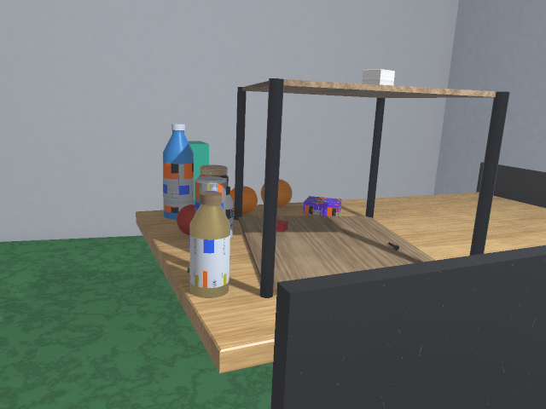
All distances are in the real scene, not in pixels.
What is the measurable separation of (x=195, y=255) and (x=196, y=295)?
0.189 ft

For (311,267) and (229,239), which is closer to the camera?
(229,239)

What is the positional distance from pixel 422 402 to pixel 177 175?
722mm

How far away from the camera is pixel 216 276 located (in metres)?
0.602

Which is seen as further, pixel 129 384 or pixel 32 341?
pixel 32 341

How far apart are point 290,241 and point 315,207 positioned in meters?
0.258

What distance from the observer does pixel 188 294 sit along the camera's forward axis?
61.6cm

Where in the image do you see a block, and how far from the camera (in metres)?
(378, 77), 0.772 metres

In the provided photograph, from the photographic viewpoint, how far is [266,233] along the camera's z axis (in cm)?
59.5

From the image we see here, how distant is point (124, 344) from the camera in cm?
214.9

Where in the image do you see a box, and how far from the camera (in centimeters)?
(322, 206), 108.3 centimeters

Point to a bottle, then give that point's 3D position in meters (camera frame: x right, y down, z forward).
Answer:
[209,248], at (-0.085, 0.058, 0.591)

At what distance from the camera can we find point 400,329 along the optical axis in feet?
1.130

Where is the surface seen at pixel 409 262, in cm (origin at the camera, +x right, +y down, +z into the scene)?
(23.4, 10.0, 76.1)

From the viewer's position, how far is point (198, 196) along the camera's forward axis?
2.439 ft

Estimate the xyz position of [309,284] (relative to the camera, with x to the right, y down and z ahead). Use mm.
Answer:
(25, 56, 310)

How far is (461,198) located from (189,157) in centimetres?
87.2

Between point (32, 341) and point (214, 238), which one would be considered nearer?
point (214, 238)

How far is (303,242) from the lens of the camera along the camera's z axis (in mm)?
846

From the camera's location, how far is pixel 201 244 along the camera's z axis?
590 millimetres
